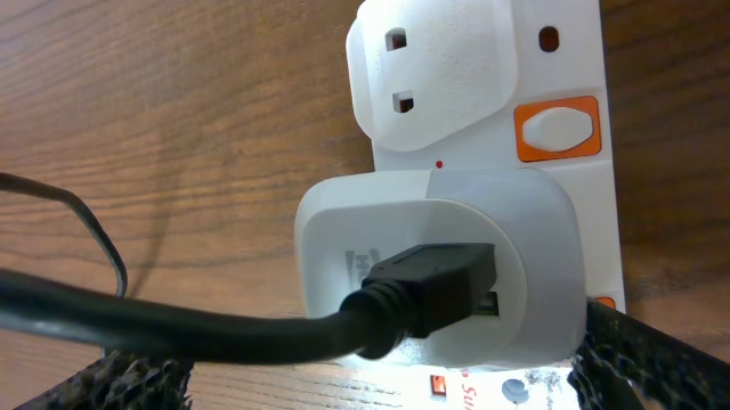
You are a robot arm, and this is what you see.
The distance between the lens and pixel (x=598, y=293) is 99 mm.
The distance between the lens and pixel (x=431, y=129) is 106 mm.
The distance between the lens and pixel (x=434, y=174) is 82 mm.
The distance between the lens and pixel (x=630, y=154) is 110 mm.
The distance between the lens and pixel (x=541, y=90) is 96 mm.
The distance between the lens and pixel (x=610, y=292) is 99 mm.
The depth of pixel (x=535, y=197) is 74 mm.
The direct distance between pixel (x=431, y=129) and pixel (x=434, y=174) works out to 28 mm.
